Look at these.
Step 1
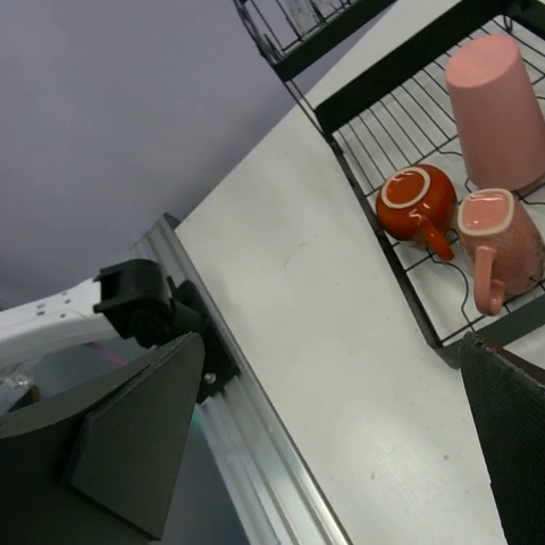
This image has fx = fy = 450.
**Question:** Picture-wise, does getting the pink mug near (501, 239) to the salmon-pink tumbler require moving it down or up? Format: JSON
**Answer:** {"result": "up"}

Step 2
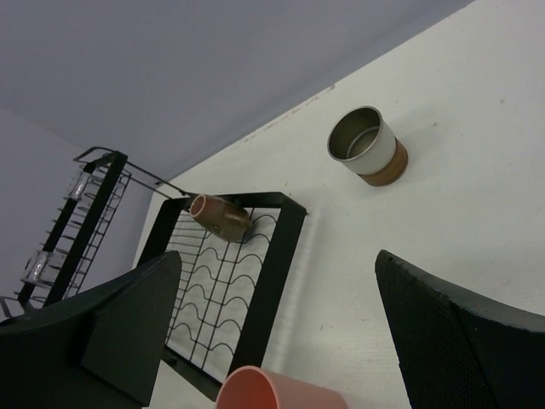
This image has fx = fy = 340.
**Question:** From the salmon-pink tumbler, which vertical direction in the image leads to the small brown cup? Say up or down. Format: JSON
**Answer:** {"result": "up"}

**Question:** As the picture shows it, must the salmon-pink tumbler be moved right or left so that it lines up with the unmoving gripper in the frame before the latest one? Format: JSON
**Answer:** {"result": "left"}

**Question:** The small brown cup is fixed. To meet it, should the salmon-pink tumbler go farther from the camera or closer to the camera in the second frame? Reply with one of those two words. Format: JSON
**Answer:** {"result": "farther"}

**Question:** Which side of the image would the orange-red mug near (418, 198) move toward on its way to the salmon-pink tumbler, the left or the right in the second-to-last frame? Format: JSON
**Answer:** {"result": "right"}

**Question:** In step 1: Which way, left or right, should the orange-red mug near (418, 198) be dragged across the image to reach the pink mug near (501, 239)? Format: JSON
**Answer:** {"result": "right"}

